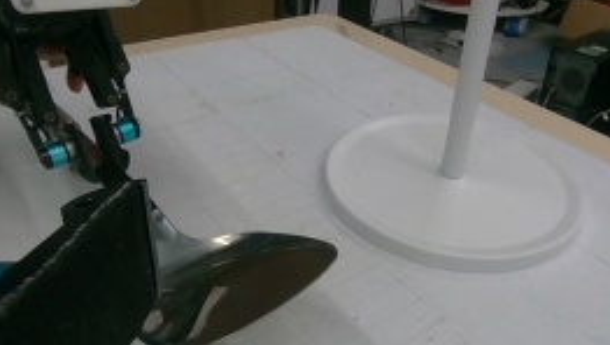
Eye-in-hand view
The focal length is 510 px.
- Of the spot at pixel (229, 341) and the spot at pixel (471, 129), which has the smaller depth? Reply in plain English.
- Going with the spot at pixel (229, 341).
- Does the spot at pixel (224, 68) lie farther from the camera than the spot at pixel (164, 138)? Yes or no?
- Yes.
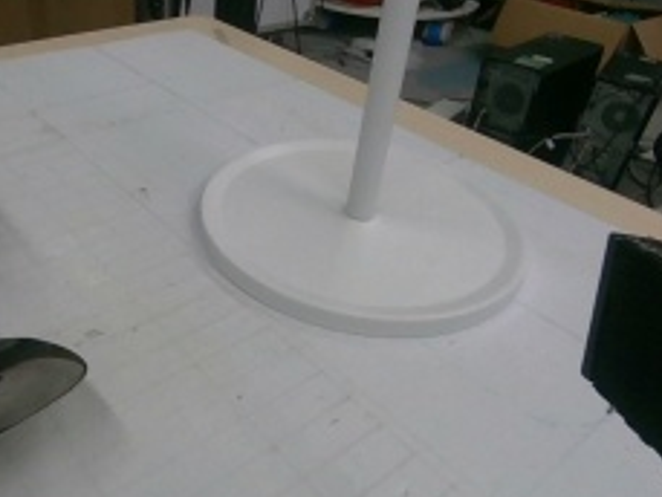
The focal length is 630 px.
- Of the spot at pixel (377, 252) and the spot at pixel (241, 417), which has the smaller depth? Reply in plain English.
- Going with the spot at pixel (241, 417).
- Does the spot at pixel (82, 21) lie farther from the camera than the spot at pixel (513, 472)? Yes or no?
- Yes.
